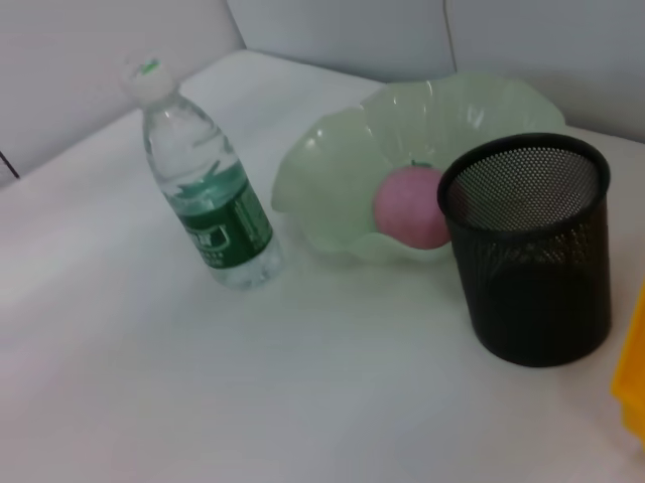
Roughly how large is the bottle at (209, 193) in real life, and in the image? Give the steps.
True size ~ 17.9 cm
Opposite edges: (139, 66), (260, 284)
Size in pixels = sqrt((260 - 139)**2 + (284 - 66)**2) = 249 px
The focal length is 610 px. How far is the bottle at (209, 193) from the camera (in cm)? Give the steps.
Depth = focal length * true size / size in pixels = 610 * 17.9 / 249 = 43.9 cm
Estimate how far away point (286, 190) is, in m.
0.471
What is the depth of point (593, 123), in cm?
50.7
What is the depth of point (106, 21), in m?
0.792
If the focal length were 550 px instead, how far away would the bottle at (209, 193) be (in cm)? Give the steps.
Depth = focal length * true size / size in pixels = 550 * 17.9 / 249 = 39.5 cm
